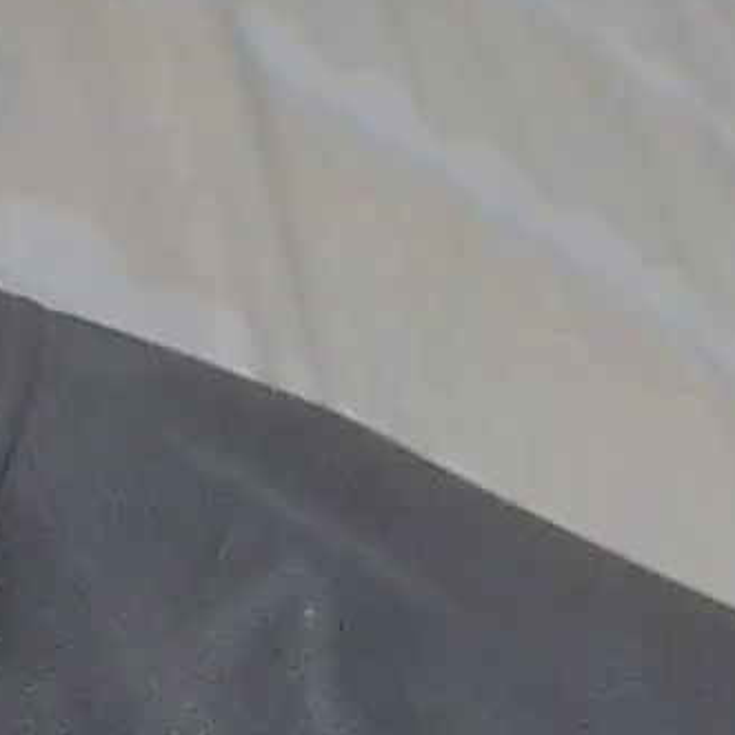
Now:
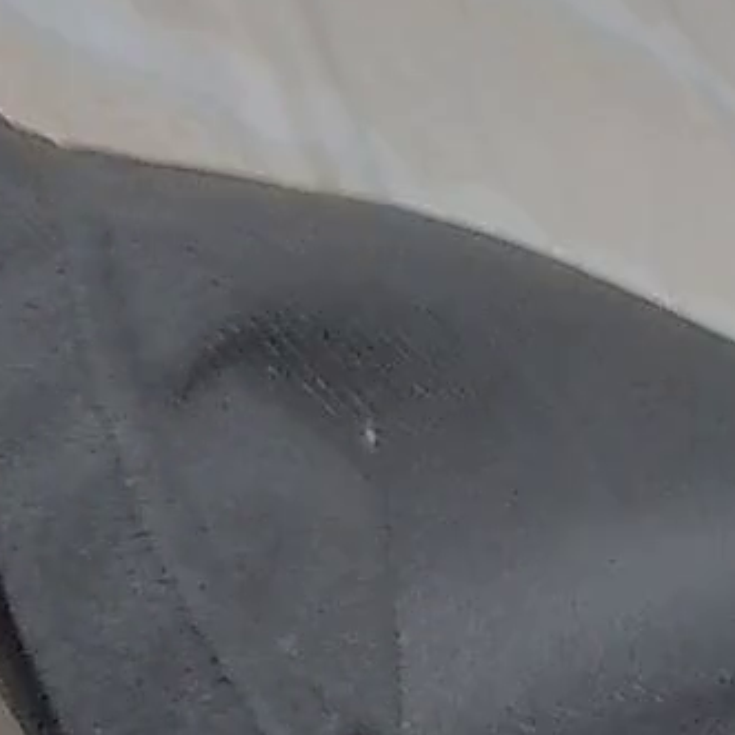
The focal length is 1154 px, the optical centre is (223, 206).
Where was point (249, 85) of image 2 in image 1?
[224, 352]
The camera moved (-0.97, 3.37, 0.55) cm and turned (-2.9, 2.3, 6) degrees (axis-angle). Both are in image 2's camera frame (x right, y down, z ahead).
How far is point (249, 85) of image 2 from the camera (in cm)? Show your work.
In image 1: (224, 352)
Lens distortion: small
With the camera's turn undone = (224, 352) rotated by (2.9, -2.3, -6) degrees = (190, 295)
Shift in y = 295 - 85 = 210 px
Pixels from centre = 295 - 206 = 89 px
Depth = (focal length * move down - pixels from centre * move ahead) / shift = (1154 * 3.37 - 89 * 0.55) / 210 = (3888.98 - 48.95) / 210 = 3840.03 / 210 = 18.3 cm
